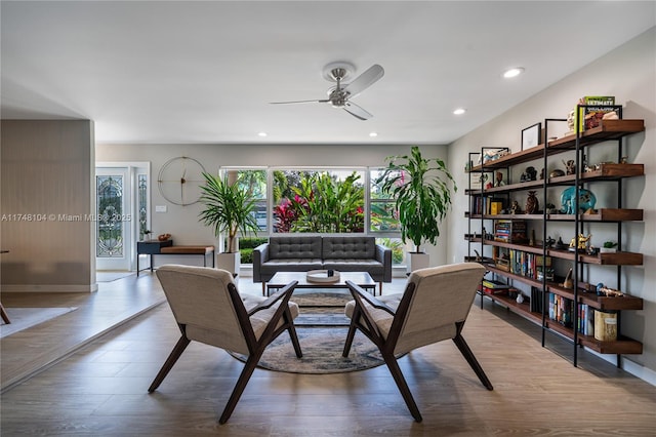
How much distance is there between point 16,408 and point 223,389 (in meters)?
1.19

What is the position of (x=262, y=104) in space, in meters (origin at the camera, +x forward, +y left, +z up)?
(3.59, 0.76, 1.33)

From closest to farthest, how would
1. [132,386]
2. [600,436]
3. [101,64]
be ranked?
[600,436] < [132,386] < [101,64]

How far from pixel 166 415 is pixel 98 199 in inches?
220

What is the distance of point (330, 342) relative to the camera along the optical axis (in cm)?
281

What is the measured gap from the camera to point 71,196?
4312 mm

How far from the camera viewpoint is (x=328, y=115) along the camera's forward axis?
13.1 ft

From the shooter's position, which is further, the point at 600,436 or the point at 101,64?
the point at 101,64

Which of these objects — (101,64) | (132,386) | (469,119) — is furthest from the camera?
(469,119)

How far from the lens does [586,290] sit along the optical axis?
8.04 ft

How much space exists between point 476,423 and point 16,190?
19.6ft

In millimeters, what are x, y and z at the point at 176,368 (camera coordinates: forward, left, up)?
(2322, 1139, -1131)

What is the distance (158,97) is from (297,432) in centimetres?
351

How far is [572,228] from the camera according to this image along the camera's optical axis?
9.23 ft

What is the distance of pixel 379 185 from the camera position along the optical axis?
5.92 m

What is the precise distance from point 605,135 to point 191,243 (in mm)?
5923

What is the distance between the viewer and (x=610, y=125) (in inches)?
85.4

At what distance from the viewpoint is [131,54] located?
2.48 meters

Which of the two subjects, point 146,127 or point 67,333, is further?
point 146,127

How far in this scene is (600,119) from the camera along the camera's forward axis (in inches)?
90.9

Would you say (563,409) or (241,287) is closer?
(563,409)

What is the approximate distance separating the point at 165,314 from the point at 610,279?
14.2 feet

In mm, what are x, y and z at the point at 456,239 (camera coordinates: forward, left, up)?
(5418, -2260, -369)
